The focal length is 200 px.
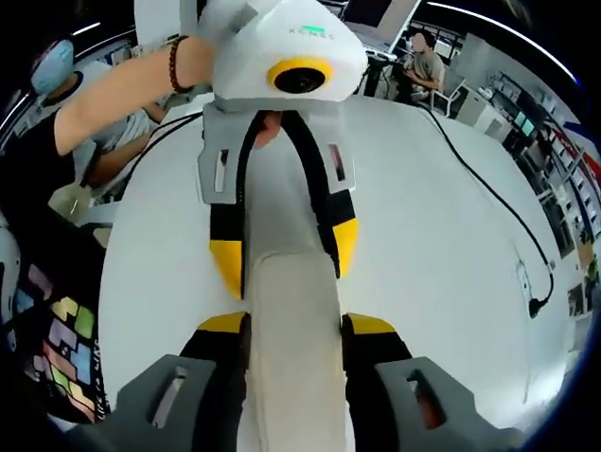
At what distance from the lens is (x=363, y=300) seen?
15.1 centimetres

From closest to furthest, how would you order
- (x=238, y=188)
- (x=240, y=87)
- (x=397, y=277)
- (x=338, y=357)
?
(x=240, y=87) → (x=338, y=357) → (x=238, y=188) → (x=397, y=277)

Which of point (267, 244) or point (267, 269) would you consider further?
point (267, 244)

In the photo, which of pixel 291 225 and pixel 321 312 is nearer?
pixel 321 312

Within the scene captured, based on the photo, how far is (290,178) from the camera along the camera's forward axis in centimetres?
21.2

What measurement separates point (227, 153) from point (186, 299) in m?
0.120

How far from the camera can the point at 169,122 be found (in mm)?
261

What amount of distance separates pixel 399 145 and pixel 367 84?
331 mm

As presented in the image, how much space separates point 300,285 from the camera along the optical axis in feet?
0.396

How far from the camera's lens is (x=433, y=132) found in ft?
1.077

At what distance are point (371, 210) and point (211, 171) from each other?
0.157 meters

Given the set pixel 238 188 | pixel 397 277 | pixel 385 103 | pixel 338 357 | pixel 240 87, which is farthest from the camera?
pixel 385 103

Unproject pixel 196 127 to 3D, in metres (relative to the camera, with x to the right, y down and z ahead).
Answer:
(-0.166, -0.157, 0.259)

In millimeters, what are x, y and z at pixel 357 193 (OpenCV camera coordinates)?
(62, -35, 209)

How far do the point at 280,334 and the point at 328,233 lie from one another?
7.7 centimetres

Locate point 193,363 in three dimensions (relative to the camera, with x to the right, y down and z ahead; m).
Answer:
(-0.038, 0.050, 0.052)

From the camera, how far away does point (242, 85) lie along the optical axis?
0.238 ft

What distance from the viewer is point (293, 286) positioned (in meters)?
0.120

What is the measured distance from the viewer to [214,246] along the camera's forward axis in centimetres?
11.7

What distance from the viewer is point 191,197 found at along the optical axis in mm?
190

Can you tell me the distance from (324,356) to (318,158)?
0.126 meters

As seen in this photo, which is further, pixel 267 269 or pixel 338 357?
pixel 267 269

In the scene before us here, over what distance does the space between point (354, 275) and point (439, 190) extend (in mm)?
190
